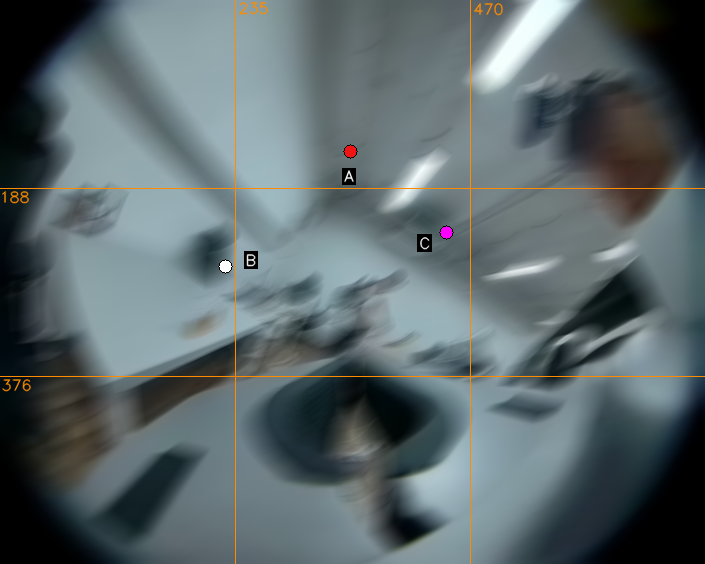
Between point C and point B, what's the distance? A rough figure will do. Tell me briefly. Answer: Looks like 12 ft.
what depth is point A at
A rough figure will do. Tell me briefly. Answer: Looks like 6 ft.
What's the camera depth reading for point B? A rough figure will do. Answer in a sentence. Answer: The camera is 5 ft from point B.
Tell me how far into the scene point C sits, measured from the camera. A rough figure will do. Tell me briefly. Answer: 10 ft or so.
